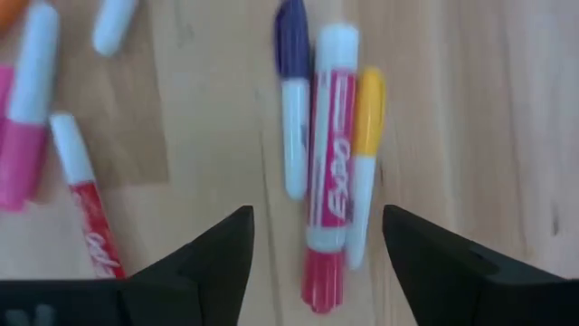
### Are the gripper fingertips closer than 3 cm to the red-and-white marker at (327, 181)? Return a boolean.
true

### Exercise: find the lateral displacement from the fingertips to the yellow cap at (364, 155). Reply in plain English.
2.1 cm right, approximately.

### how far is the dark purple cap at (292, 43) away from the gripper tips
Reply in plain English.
approx 7.3 cm

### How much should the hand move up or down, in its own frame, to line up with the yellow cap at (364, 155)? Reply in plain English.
It's 1.6 cm up.

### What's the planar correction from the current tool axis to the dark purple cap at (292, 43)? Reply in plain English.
Go 1.0 cm left and 6.0 cm up.

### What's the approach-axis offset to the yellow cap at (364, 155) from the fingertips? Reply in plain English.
Close to 2.3 cm.

